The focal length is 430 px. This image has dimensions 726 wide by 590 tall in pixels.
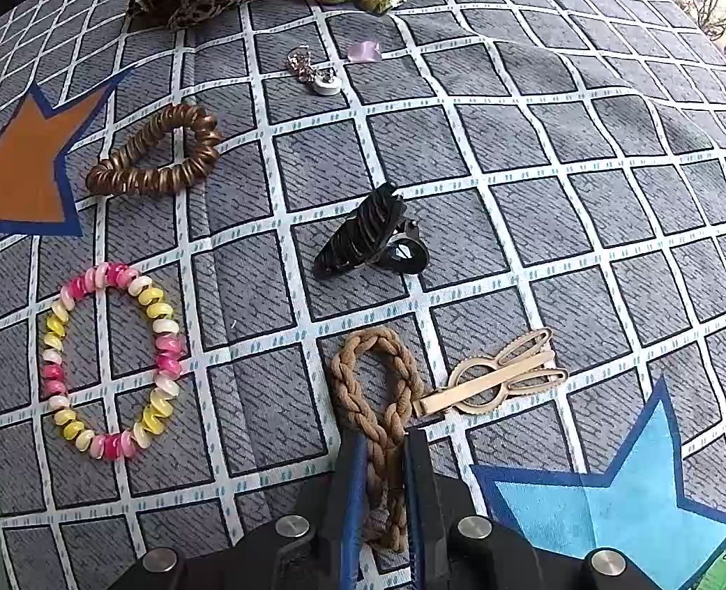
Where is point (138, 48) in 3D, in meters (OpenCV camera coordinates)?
(-0.131, -0.145, 0.195)

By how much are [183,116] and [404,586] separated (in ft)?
0.635

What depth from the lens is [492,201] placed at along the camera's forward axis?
0.527 feet

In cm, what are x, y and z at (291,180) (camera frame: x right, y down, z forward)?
(-2.8, -4.5, 16.2)

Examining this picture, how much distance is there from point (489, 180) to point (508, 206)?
1.4 centimetres

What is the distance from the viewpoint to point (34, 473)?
12.3 centimetres

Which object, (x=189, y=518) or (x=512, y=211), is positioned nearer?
(x=189, y=518)

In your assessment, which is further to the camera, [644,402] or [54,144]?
[54,144]

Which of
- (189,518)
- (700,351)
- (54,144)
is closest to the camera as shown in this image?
(189,518)

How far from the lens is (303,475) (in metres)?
0.127

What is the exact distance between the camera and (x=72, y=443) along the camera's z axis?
0.128 m

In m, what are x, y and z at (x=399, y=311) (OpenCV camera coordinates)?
(0.012, 0.006, 0.145)

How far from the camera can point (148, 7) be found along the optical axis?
19.0cm

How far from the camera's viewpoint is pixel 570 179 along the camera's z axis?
16.7cm

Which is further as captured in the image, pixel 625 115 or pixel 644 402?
pixel 625 115

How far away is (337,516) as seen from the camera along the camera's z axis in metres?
0.080

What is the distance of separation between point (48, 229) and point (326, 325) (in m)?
0.140

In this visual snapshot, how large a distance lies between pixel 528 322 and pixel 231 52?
194 mm

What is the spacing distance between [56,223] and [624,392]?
9.78 inches

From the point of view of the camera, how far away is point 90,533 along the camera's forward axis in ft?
0.381

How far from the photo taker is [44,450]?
126 millimetres

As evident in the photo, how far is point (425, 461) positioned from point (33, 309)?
0.552 feet

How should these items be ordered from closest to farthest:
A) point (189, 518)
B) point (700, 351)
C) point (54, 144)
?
point (189, 518) < point (700, 351) < point (54, 144)
